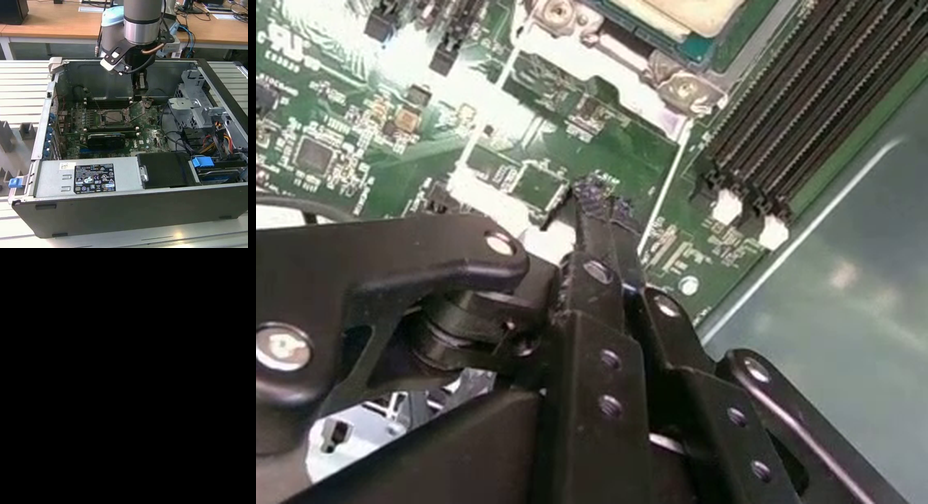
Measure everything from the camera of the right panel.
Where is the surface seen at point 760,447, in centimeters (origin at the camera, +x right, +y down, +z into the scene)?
(2.4, 2.7, 9.2)

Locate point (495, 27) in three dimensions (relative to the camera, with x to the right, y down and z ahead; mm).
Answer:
(-30, -70, 201)

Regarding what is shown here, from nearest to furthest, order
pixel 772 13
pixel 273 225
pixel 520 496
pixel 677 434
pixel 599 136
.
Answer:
pixel 520 496, pixel 677 434, pixel 772 13, pixel 599 136, pixel 273 225

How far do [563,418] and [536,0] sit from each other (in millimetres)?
151

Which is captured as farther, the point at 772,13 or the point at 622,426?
the point at 772,13

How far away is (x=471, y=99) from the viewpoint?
0.700ft

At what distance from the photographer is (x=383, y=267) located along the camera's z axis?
0.296 ft

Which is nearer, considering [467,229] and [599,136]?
[467,229]

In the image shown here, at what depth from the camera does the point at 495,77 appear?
0.210 meters

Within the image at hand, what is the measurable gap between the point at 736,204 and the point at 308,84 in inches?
5.77

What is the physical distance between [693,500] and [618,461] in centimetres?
1.7

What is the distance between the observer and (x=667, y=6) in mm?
193

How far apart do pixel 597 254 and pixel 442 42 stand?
0.101 metres

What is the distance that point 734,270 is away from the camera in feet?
0.839

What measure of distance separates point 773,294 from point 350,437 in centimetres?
15.3

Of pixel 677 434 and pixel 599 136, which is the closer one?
pixel 677 434

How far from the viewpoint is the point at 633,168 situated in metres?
0.230

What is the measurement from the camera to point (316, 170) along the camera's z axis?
0.736ft

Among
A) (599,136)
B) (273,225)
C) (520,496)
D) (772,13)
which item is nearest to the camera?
(520,496)

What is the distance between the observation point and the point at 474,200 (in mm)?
234

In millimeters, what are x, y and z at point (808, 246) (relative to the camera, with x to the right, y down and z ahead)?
(76, -2, 235)

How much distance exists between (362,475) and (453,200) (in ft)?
0.583

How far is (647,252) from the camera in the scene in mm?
249
